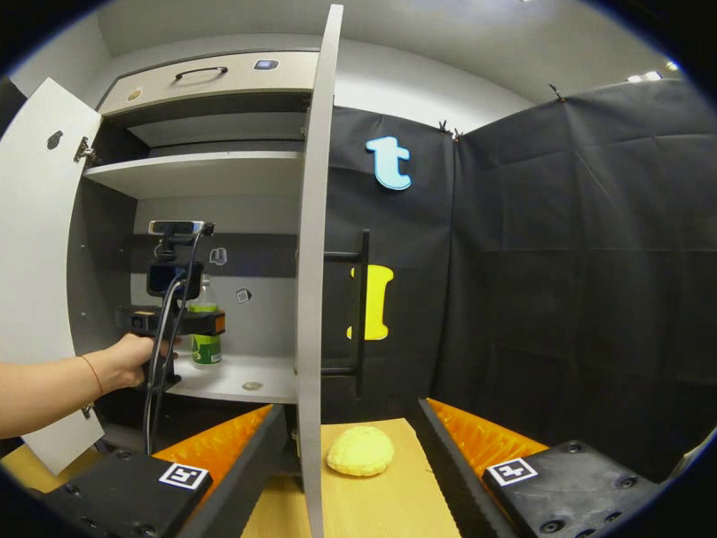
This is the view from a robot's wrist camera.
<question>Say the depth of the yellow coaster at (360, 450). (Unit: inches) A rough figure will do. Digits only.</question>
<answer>22</answer>
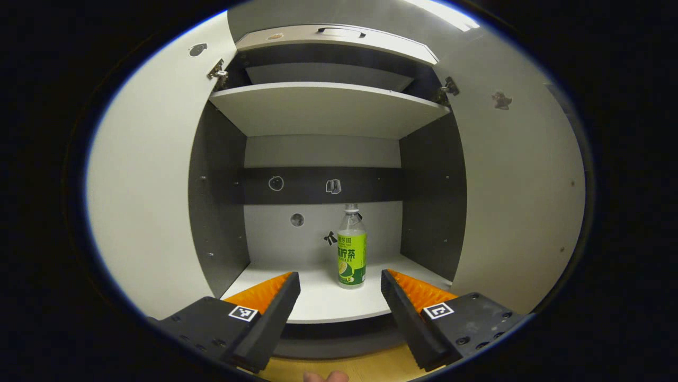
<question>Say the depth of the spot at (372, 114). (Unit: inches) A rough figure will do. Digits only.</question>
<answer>14</answer>
